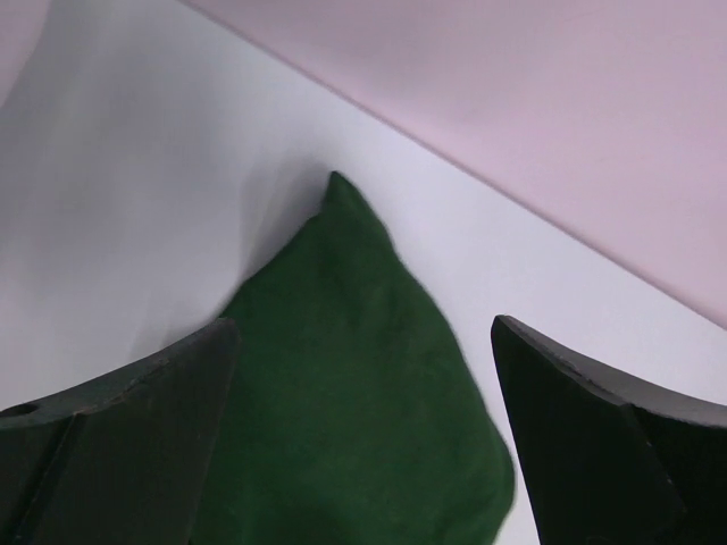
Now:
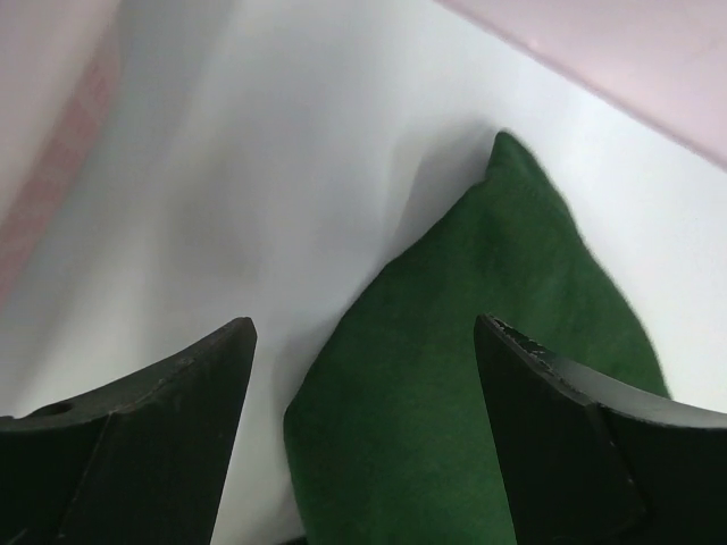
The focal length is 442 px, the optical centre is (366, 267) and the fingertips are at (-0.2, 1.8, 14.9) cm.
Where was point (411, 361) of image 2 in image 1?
[269, 364]
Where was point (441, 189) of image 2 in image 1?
[286, 218]
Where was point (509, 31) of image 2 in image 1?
[335, 86]
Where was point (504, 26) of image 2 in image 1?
[331, 82]
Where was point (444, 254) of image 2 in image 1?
[292, 273]
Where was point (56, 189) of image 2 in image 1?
out of view
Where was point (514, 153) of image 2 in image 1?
[344, 190]
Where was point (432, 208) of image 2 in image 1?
[280, 234]
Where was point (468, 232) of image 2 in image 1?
[311, 255]
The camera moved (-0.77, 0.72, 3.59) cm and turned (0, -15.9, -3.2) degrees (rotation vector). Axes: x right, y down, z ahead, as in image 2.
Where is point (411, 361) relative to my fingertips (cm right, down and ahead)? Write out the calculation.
Same point in image 1: (269, 364)
Lens distortion: small
Corrected for the turn = (269, 364) rotated by (0, 15.9, 3.2) degrees = (388, 360)
Disparity in x = 388 - 411 = -23 px
Pixels from centre = 388 - 366 = 22 px
Depth = (focal length * move right - pixels from centre * move ahead) / disparity = (442 * (-0.77) - 22 * 3.59) / (-23) = (-340.34 - 78.98) / (-23) = -419.32 / (-23) = 18.2 cm
Right of the camera = (x - centre x) * depth / focal length = (411 - 366) * 18.2 / 442 = 1.9 cm
Down from the camera = (y - centre y) * depth / focal length = (361 - 267) * 18.2 / 442 = 3.9 cm
Offset = (right, down, depth) - fingertips = (1.9, 3.9, 18.2) - (-0.2, 1.8, 14.9) = (2.1, 2.1, 3.3) cm
Between the fingers? no
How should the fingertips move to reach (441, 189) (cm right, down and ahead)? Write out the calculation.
Same point in image 1: (286, 218)
Lens distortion: small
Corrected for the turn = (286, 218) rotated by (0, 15.9, 3.2) degrees = (412, 218)
Disparity in x = 412 - 441 = -29 px
Pixels from centre = 412 - 366 = 46 px
Depth = (focal length * move right - pixels from centre * move ahead) / disparity = (442 * (-0.77) - 46 * 3.59) / (-29) = (-340.34 - 165.14) / (-29) = -505.48 / (-29) = 17.4 cm
Right of the camera = (x - centre x) * depth / focal length = (441 - 366) * 17.4 / 442 = 3.0 cm
Down from the camera = (y - centre y) * depth / focal length = (189 - 267) * 17.4 / 442 = -3.1 cm
Offset = (right, down, depth) - fingertips = (3.0, -3.1, 17.4) - (-0.2, 1.8, 14.9) = (3.2, -4.9, 2.5) cm
Between the fingers? no
